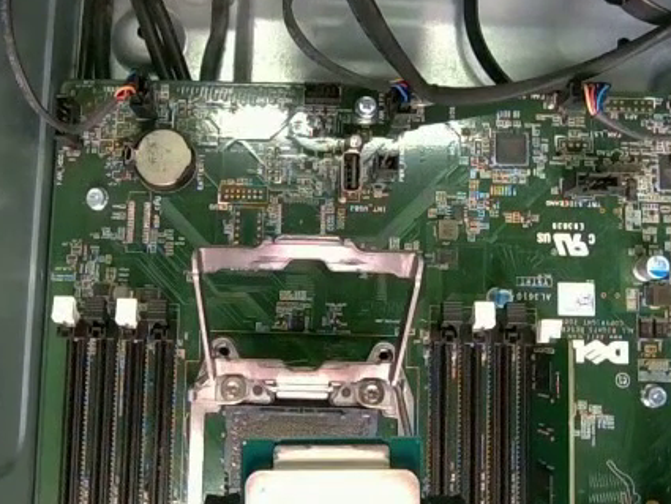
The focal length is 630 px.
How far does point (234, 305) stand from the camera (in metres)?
0.215

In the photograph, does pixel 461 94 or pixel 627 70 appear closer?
pixel 461 94

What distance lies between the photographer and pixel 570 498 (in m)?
0.181

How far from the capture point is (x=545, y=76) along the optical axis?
223 mm

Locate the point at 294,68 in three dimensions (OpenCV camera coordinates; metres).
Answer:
(-0.016, -0.070, 0.241)

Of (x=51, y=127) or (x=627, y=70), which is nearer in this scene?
(x=51, y=127)

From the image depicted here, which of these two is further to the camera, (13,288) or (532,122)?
(532,122)

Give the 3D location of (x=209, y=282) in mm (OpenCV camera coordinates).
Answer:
(-44, 10, 215)

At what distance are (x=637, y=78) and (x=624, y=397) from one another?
0.120m

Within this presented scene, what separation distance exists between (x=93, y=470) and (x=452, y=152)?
0.166 metres

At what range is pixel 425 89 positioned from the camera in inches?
8.22

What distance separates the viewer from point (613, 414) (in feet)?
0.714

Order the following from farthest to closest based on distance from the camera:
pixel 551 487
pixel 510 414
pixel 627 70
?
pixel 627 70
pixel 510 414
pixel 551 487

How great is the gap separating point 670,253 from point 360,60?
5.19 inches

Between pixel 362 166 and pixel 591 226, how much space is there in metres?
0.083

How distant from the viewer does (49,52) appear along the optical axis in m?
0.215

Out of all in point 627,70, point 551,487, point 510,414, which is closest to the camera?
point 551,487

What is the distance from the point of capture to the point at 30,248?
0.205 metres

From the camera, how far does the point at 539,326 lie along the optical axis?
0.200 meters

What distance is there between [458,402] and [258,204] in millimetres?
97

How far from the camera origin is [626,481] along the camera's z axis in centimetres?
21.5

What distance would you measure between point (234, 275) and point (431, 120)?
0.293 ft

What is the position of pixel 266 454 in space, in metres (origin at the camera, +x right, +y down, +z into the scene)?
(-0.017, 0.049, 0.148)
